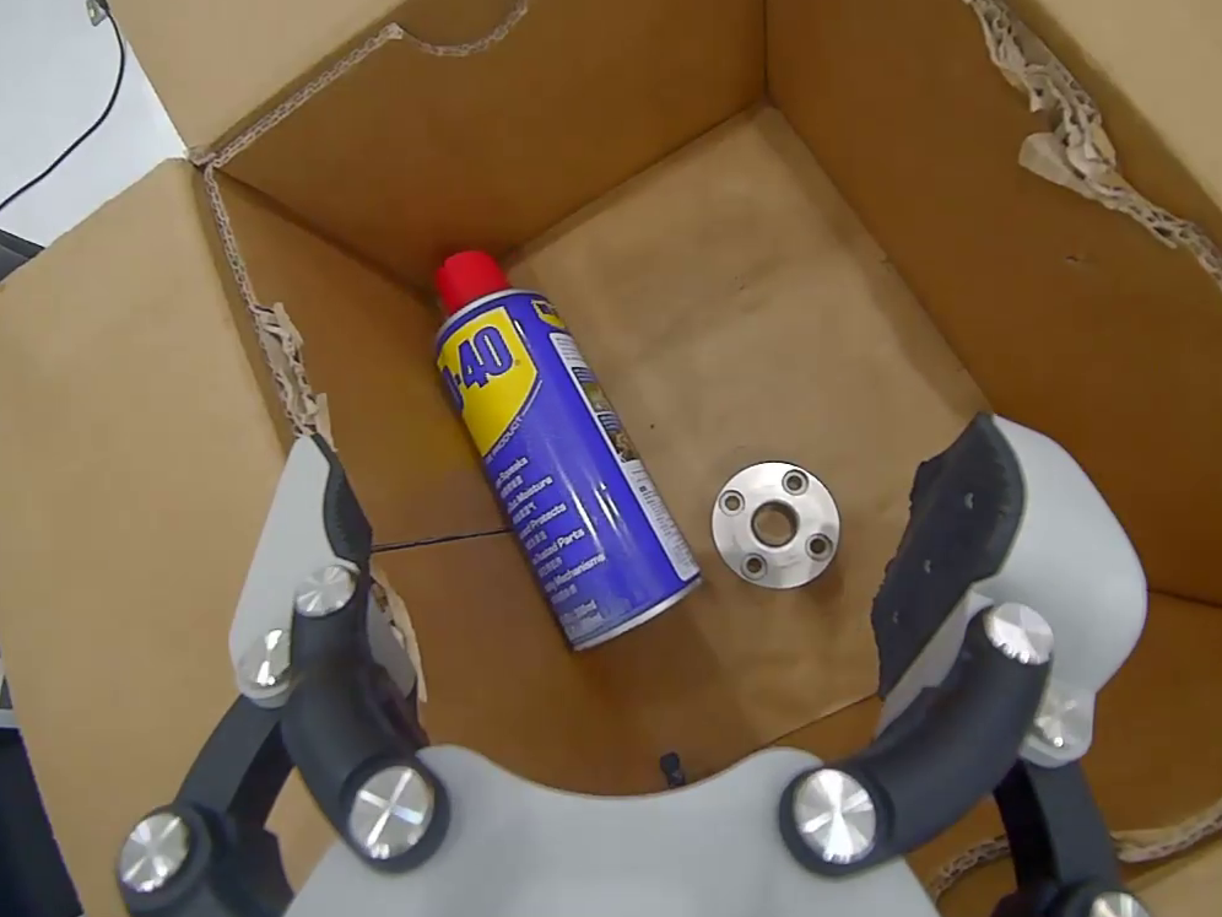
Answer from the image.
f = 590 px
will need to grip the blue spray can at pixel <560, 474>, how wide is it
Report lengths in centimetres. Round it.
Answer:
6 cm
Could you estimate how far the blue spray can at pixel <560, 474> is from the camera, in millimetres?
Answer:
245 mm
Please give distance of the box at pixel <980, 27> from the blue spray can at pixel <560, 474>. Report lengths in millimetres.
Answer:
206 mm
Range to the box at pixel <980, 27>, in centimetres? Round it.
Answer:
15 cm
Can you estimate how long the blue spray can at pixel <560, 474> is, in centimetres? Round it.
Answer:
19 cm
